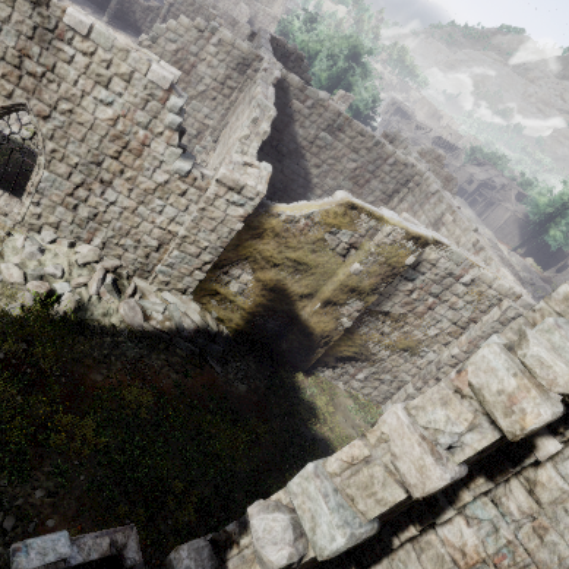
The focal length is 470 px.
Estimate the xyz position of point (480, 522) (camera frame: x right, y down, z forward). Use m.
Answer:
(2.50, 3.03, 6.85)

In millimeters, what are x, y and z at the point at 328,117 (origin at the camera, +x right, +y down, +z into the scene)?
(1988, -7746, 21017)

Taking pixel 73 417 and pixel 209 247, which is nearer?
pixel 73 417

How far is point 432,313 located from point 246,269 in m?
6.10

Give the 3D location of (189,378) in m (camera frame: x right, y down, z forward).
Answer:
(-2.66, 2.49, 13.11)

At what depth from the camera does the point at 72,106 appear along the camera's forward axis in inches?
430

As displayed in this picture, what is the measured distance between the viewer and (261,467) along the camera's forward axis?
12464mm

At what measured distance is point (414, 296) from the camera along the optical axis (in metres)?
15.1

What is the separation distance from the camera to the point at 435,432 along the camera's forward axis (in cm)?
494

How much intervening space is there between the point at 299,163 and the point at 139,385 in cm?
1412

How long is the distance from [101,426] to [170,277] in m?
4.89

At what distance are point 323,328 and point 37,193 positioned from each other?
9.48 m

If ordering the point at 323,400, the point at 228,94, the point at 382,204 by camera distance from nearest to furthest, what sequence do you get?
1. the point at 323,400
2. the point at 228,94
3. the point at 382,204

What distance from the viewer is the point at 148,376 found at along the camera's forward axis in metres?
12.2

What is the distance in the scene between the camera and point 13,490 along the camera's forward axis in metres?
8.43

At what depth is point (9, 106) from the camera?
10.8 m

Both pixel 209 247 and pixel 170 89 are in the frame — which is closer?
pixel 170 89

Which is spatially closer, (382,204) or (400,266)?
(400,266)

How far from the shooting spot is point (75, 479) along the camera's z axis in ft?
30.4

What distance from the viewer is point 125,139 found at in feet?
37.8

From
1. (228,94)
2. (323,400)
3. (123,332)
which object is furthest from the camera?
(228,94)

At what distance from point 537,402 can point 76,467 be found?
27.5 feet

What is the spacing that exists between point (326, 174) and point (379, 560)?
17878mm
